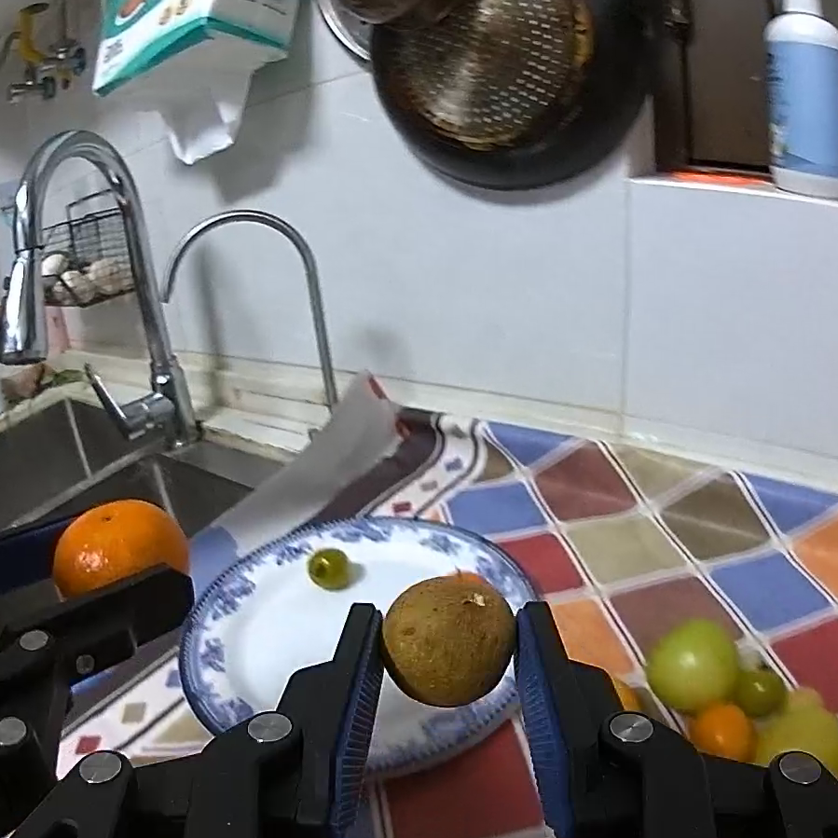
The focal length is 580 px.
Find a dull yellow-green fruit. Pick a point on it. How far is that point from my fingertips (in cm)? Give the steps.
Where the fingertips would meet: pixel (453, 622), depth ≈ 12.9 cm
Dull yellow-green fruit: pixel (447, 632), depth ≈ 11.1 cm
Forward = object depth − fingertip depth = 11.1 − 12.9 = -1.8 cm
Right of the fingertips ≈ -0.1 cm
Down from the fingertips ≈ -0.3 cm
Straight-line distance = √(forward² + right² + down²) = √((-1.8)² + (-0.1)² + (-0.3)²) = 1.8 cm
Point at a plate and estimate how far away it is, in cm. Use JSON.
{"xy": [261, 620], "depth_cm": 34.5}
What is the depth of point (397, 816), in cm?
22.7
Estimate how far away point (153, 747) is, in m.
0.257
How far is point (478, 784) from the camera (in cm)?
24.1
